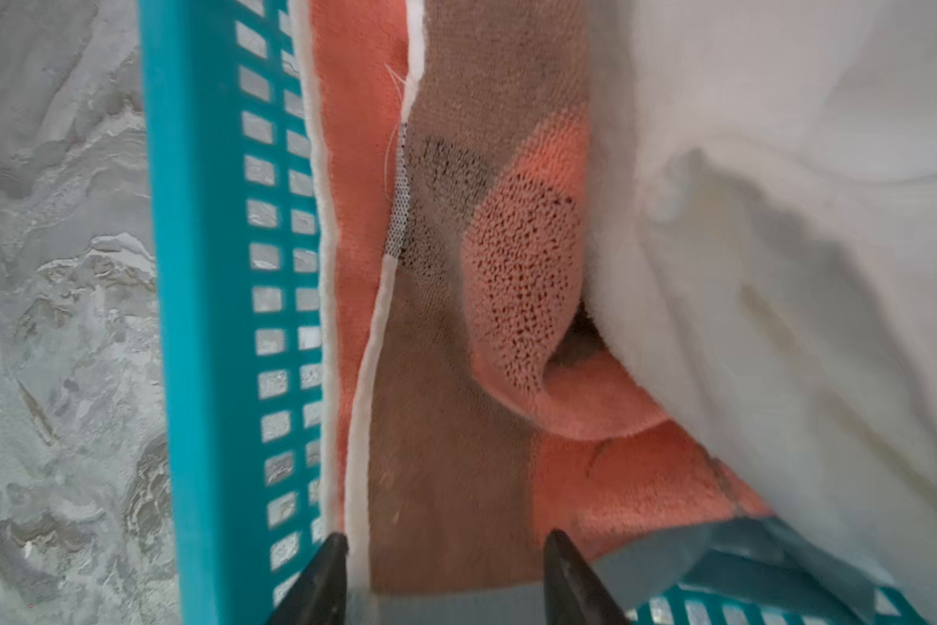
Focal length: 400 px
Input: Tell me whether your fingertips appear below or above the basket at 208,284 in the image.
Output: The fingertips appear below the basket at 208,284 in the image.
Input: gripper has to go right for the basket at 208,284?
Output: No
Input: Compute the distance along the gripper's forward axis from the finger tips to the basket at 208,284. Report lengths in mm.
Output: Around 26 mm to go.
